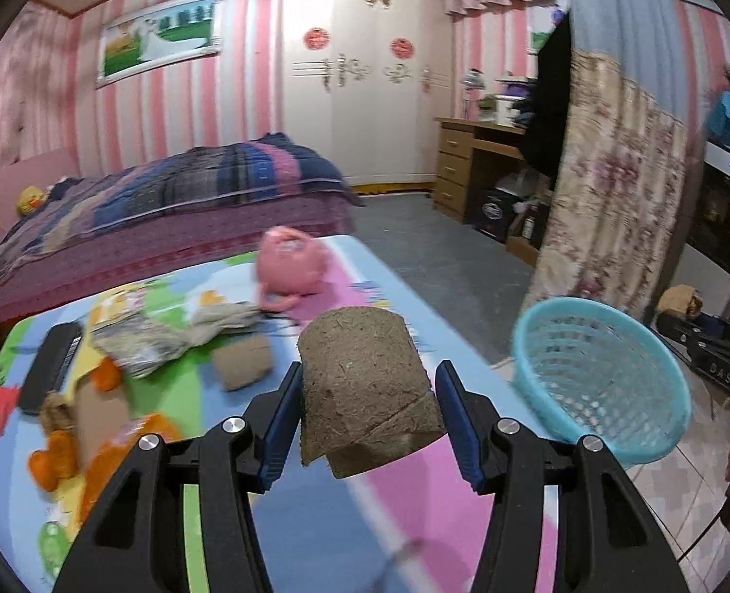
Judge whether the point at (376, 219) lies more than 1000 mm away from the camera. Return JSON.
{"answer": true}
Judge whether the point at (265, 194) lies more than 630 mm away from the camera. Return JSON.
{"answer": true}
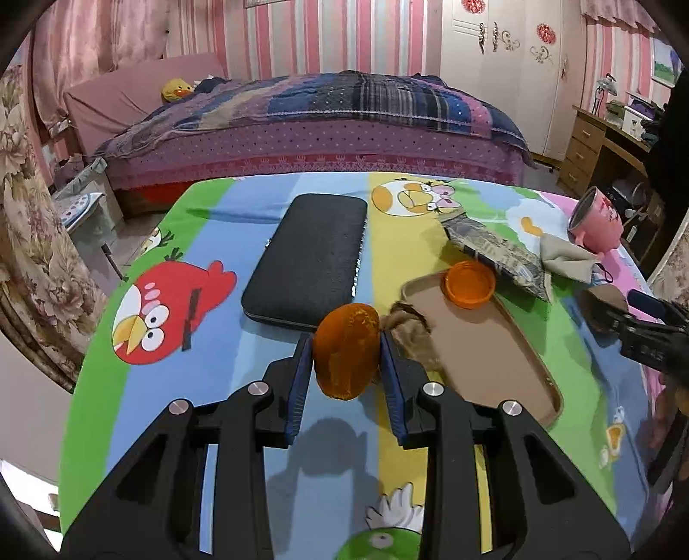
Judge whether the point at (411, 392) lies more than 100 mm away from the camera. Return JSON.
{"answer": false}
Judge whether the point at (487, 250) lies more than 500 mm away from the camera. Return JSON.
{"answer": false}
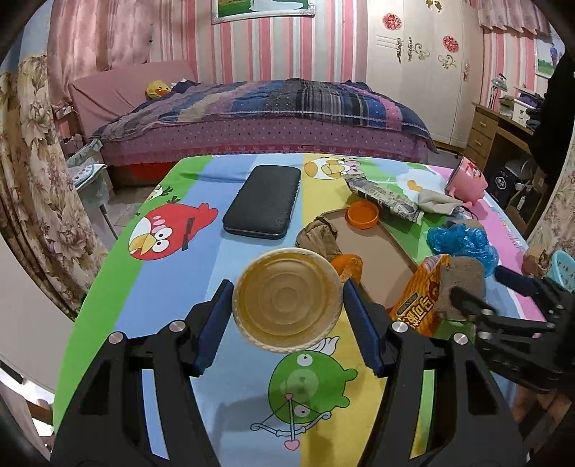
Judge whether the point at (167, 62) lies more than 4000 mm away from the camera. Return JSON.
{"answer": false}
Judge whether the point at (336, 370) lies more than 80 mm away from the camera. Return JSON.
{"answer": true}
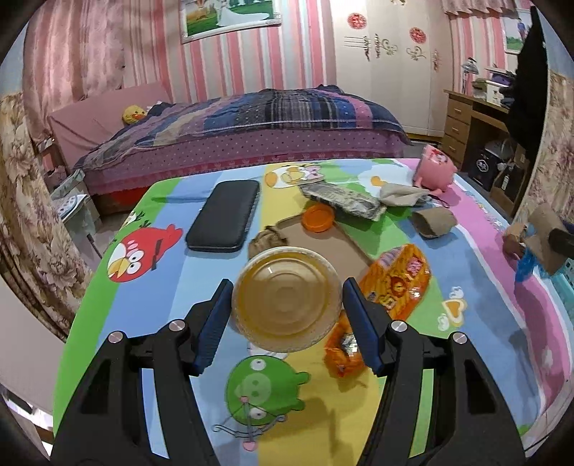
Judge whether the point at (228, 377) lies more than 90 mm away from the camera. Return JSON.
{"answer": true}
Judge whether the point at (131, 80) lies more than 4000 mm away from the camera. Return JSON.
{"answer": false}
